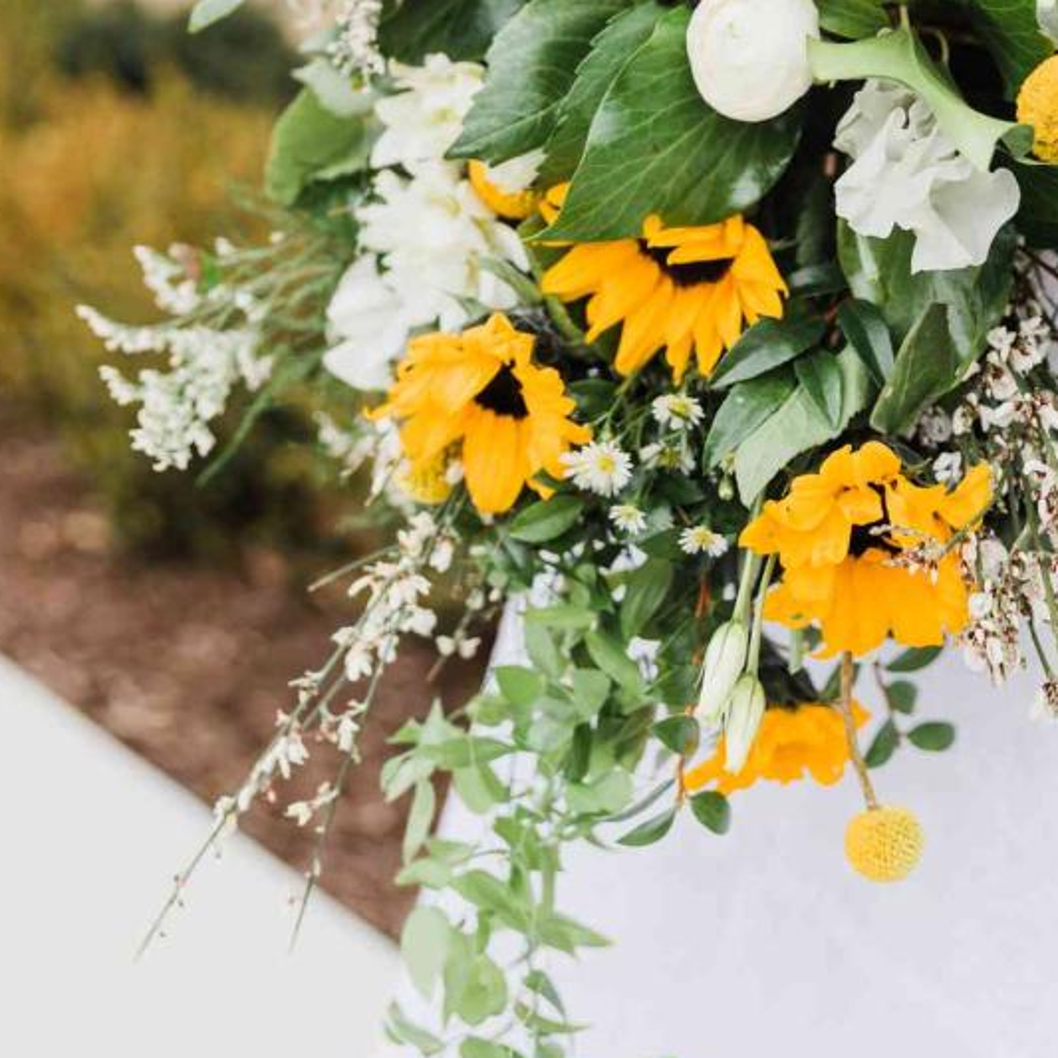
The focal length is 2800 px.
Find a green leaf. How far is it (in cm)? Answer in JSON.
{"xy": [667, 147], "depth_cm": 94.5}
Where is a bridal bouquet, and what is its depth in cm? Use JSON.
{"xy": [800, 171], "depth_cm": 100.6}
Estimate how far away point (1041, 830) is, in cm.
114.9
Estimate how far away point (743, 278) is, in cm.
97.7
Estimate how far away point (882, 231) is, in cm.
93.3
